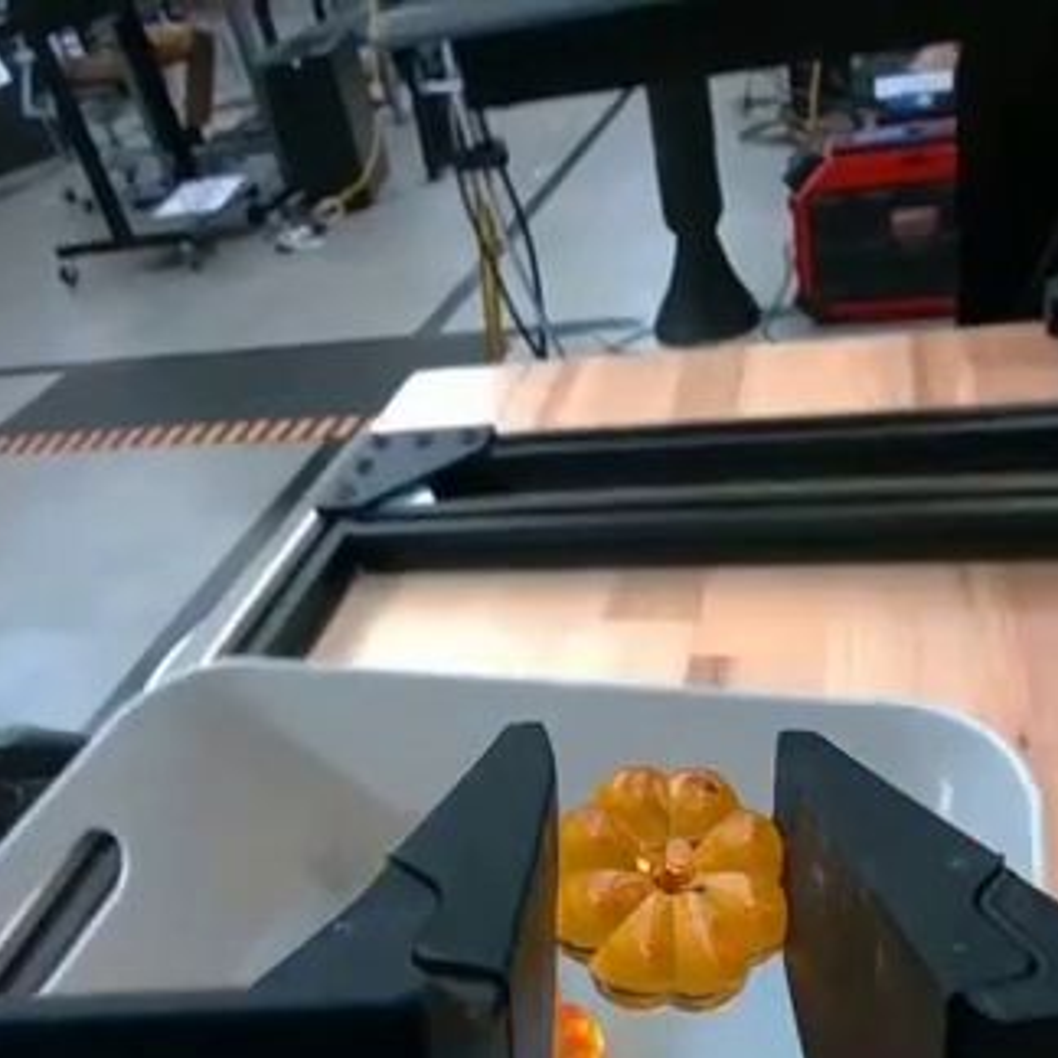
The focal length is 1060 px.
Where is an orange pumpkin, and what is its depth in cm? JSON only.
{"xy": [674, 902], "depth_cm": 9.4}
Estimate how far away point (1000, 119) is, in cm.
58.6
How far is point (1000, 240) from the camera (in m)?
0.625
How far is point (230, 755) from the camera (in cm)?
25.0
